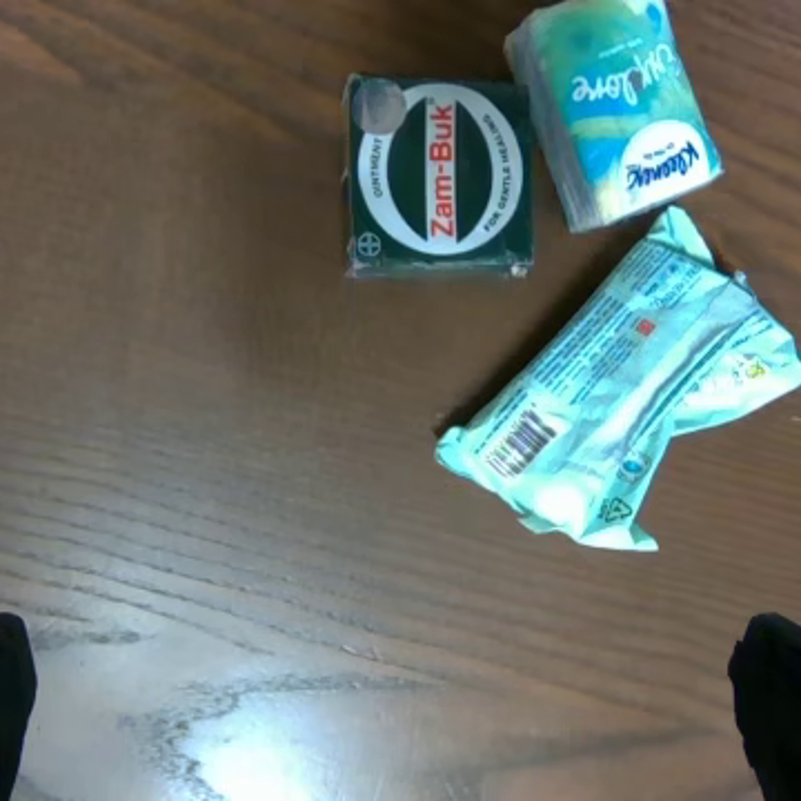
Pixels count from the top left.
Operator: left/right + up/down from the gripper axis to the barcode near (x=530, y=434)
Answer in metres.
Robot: Shift 0.051 m to the right and 0.045 m down.
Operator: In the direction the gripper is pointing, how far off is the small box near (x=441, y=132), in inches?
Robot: 7.2 in from the fingertips.
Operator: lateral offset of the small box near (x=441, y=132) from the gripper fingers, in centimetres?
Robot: Around 2.0 cm to the right.
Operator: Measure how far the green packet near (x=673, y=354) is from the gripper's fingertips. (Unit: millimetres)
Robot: 183 mm from the fingertips.
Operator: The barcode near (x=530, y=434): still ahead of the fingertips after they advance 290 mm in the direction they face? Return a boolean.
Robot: False
